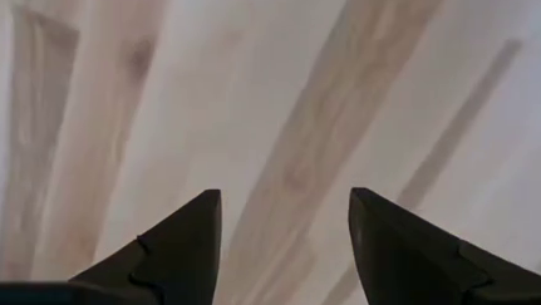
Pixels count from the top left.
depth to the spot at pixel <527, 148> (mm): 258
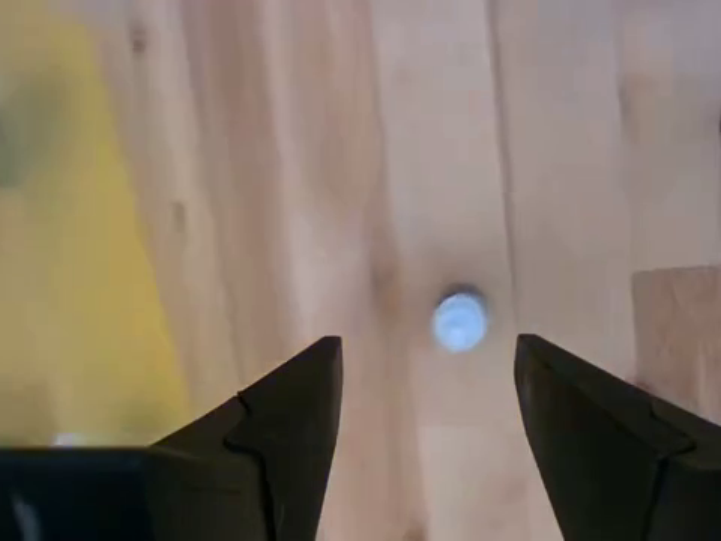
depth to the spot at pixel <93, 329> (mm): 231
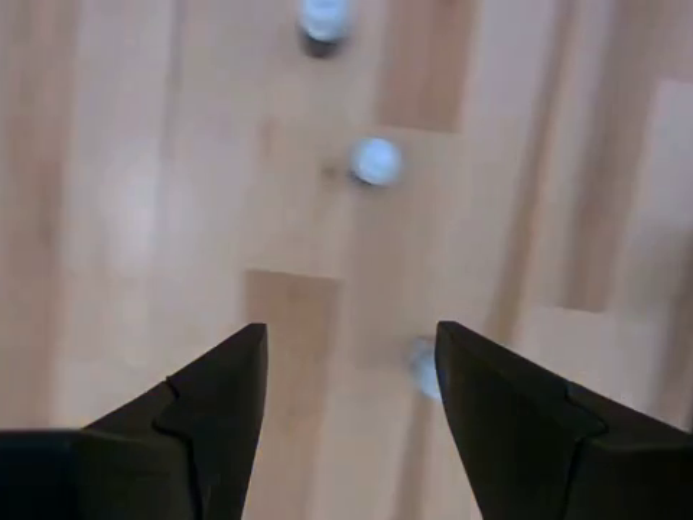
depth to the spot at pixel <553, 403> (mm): 69
